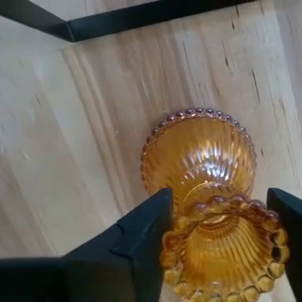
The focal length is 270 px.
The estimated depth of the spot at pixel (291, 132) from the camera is 0.149 m.
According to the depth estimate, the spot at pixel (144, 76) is 0.148 m from the camera.
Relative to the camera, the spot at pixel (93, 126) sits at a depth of 0.157 m.
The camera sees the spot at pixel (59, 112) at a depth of 0.156 m.
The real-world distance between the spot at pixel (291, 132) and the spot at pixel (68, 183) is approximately 0.134 m.
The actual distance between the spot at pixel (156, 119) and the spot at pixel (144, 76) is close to 0.024 m.
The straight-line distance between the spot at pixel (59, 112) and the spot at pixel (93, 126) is 0.019 m.
